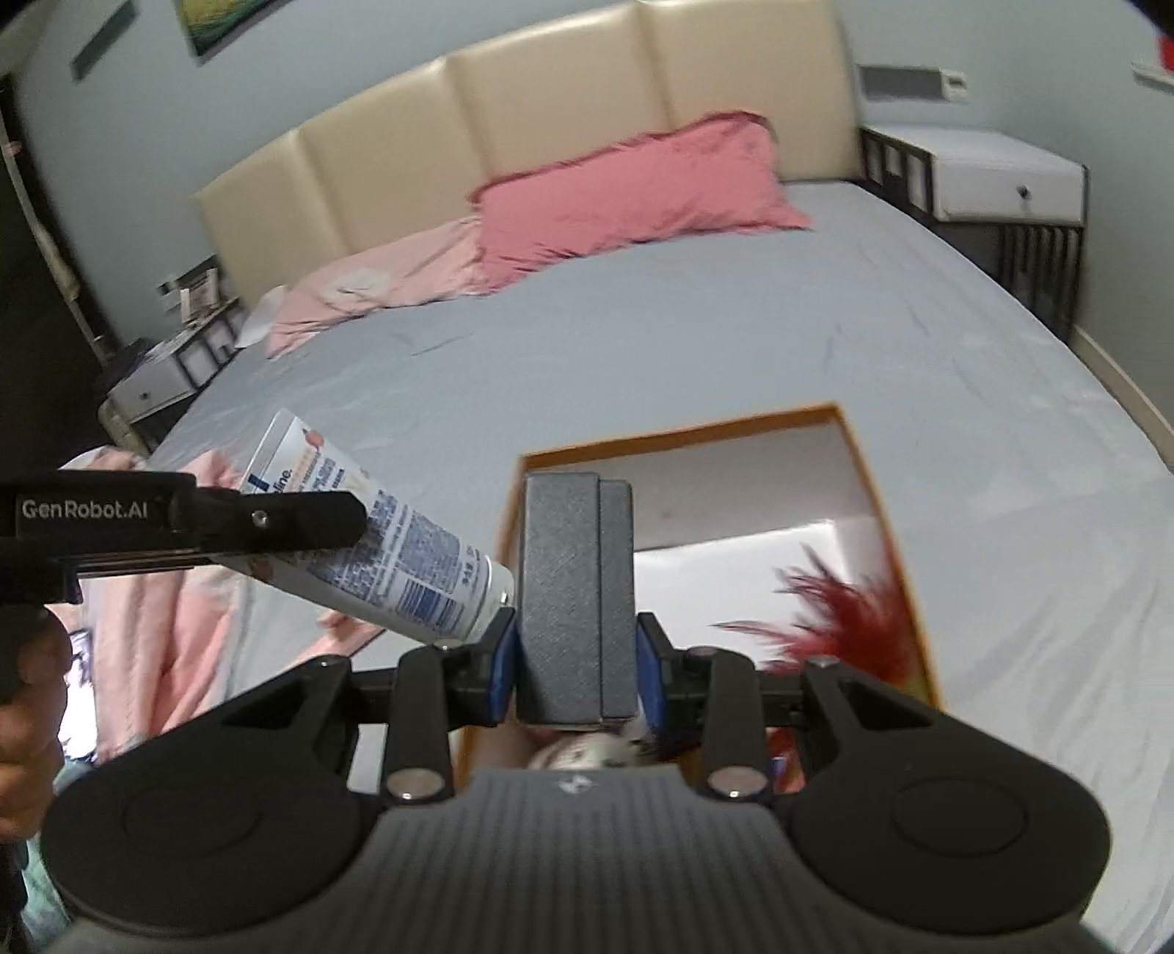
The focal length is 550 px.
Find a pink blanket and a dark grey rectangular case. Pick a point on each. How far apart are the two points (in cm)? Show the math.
Pink blanket: at (169, 624), depth ≈ 46.0 cm
Dark grey rectangular case: at (574, 580), depth ≈ 13.9 cm
Offset in the image plane ≈ 45.4 cm
Depth offset = 46.0 - 13.9 = 32.1 cm
Straight-line distance = √(offset in the image plane² + depth offset²) = √(45.4² + 32.1²) = 55.6 cm
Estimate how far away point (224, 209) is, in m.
1.29
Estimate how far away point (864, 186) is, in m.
1.11
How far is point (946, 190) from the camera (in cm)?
82.8
